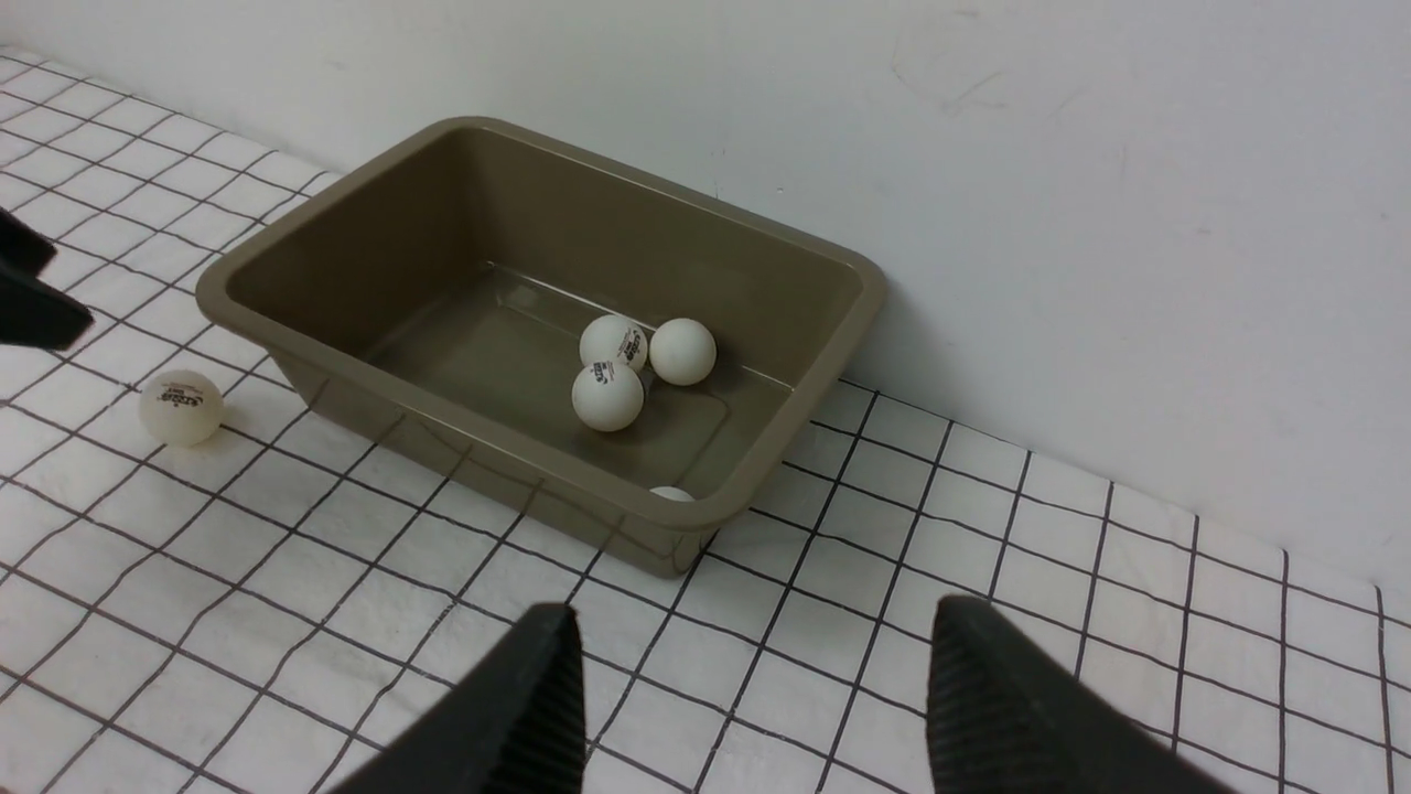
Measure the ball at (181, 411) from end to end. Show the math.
True span: about 3.9 cm
Edge pixels: (181, 371), (181, 446)
Apparent span = 446 - 371 = 75 px
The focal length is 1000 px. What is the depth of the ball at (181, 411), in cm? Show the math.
Distance from the camera = focal length * true span / apparent span = 1000 * 3.9 / 75 = 52.0 cm
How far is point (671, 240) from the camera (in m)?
0.593
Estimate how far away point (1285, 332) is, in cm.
47.7
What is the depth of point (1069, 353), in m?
0.538
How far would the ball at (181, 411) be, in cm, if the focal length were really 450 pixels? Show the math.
Distance from the camera = focal length * true span / apparent span = 450 * 3.9 / 75 = 23.4 cm
